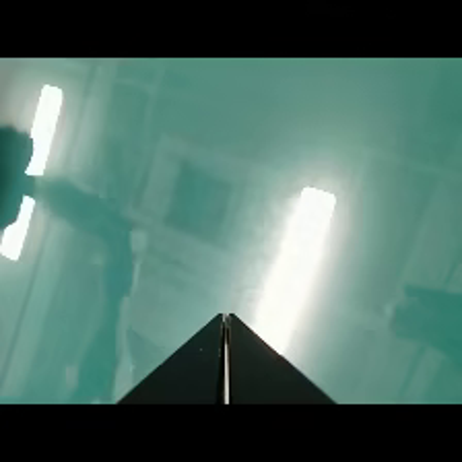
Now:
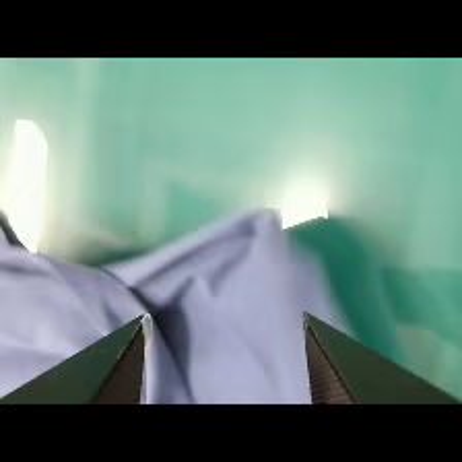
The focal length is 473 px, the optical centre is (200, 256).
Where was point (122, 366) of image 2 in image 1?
on the gripper
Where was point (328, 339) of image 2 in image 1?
on the gripper
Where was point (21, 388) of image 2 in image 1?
on the gripper
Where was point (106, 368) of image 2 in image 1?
on the gripper
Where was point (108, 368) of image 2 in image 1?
on the gripper
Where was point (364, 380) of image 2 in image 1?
on the gripper
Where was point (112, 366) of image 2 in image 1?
on the gripper
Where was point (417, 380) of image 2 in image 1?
on the gripper
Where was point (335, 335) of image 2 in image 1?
on the gripper
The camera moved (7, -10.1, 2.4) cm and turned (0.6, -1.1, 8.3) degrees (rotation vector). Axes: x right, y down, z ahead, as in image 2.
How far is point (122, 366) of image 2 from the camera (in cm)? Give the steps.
Same point in image 1: it moves with the camera, so can't triangulate
Depth by eye: about 13.6 cm
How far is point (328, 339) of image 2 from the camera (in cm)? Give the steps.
Same point in image 1: it moves with the camera, so can't triangulate
Depth by eye: about 15.1 cm
